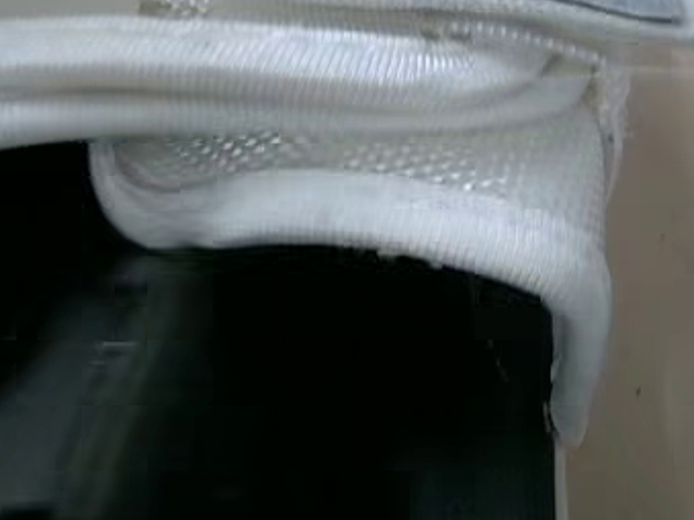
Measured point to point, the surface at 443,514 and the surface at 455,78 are 5 cm apart.
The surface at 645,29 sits 7 cm from the camera.
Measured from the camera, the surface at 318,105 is 7 cm away.
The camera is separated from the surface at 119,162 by 8 cm.
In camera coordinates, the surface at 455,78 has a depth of 7 cm.
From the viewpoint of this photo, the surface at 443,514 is 9 cm away.
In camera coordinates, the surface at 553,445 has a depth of 9 cm.
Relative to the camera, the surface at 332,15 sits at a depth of 7 cm.
